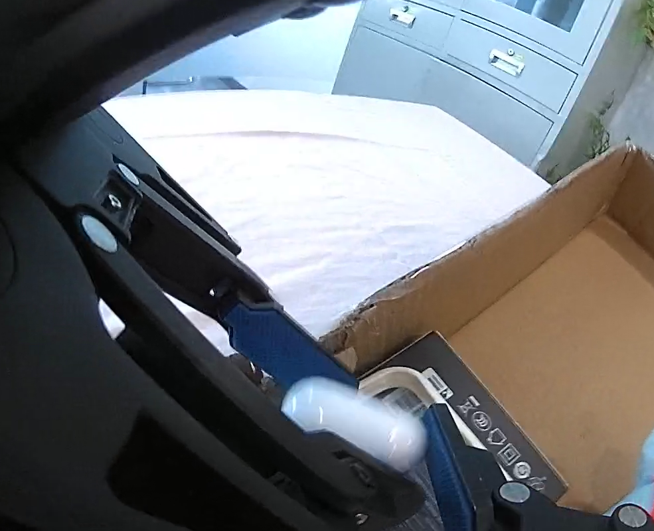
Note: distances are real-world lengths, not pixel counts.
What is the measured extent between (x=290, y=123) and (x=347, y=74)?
1.140 m

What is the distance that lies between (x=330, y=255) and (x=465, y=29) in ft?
3.423

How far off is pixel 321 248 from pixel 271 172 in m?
0.089

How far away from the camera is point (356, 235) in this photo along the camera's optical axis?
0.256 meters

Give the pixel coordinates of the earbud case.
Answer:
(352,423)

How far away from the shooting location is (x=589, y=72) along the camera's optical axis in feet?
2.423

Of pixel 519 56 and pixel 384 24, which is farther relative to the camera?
pixel 384 24

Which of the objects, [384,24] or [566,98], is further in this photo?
[384,24]

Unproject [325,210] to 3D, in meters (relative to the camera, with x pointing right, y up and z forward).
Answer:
(-0.001, 0.037, 0.269)

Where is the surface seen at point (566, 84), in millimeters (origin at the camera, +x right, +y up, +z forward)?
(552, 441, 775)

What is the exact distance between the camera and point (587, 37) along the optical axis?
714 millimetres

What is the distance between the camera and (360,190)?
0.991 ft

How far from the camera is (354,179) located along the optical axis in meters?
0.313

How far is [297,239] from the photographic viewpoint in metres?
0.237

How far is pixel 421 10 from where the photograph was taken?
3.432 feet

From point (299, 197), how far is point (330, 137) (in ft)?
0.404

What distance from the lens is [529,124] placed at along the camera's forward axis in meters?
0.879
